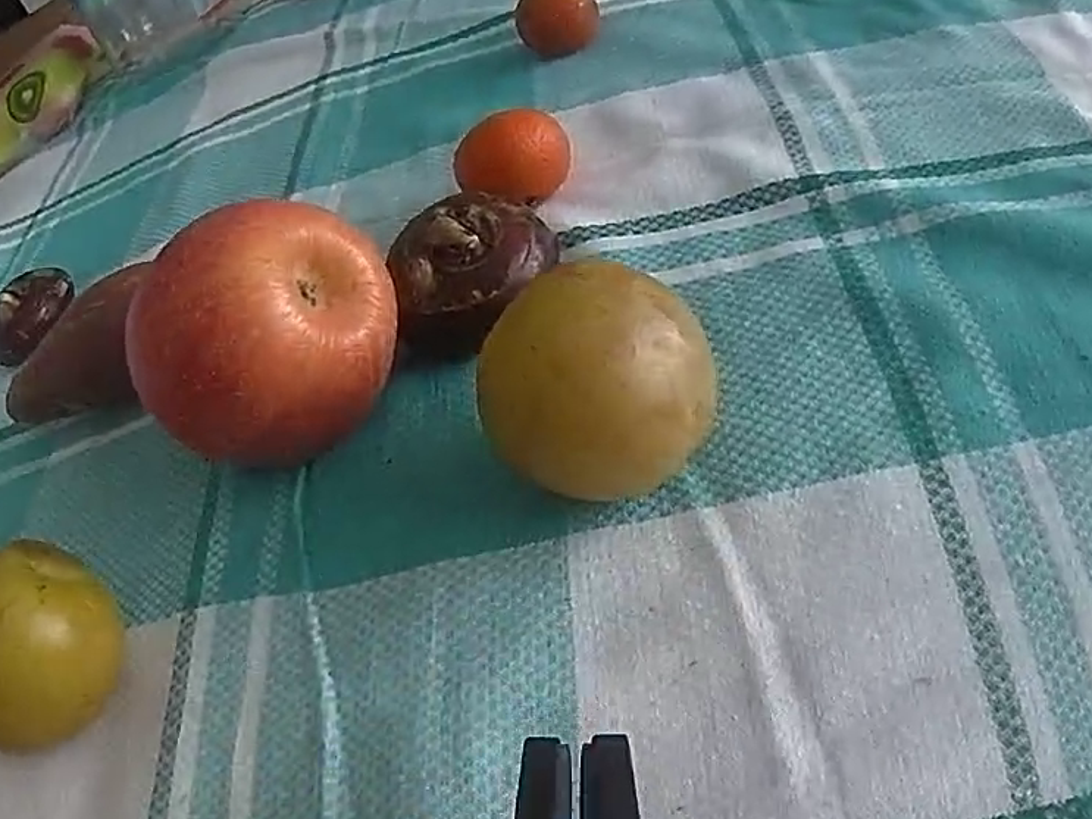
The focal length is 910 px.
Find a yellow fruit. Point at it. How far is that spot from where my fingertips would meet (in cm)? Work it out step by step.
Where the fingertips would meet: at (575, 782), depth ≈ 12.9 cm
Yellow fruit: at (597, 374), depth ≈ 16.6 cm
Forward = object depth - fingertip depth = 16.6 - 12.9 = 3.7 cm
Right of the fingertips ≈ 0.4 cm
Down from the fingertips ≈ -6.6 cm
Total distance = sqrt(forward^2 + right^2 + down^2) = sqrt(3.7^2 + 0.4^2 + (-6.6)^2) = 7.6 cm
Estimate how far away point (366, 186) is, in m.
0.296
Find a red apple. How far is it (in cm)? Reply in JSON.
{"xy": [262, 319], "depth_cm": 18.4}
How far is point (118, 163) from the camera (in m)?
0.393
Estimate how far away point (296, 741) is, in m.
0.183
